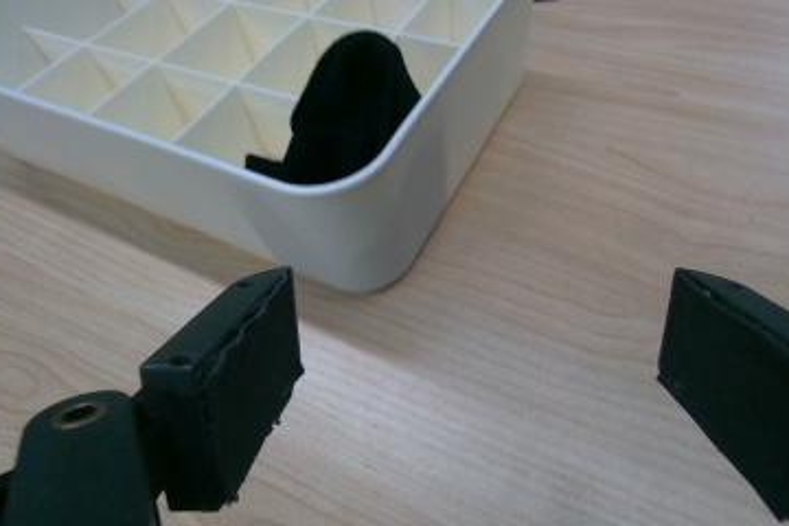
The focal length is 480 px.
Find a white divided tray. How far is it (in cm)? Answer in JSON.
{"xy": [132, 90], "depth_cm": 24.5}
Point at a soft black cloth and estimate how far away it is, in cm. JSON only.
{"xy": [358, 97], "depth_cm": 17.7}
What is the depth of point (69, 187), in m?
0.28
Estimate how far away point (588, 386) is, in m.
0.18
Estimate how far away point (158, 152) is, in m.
0.17
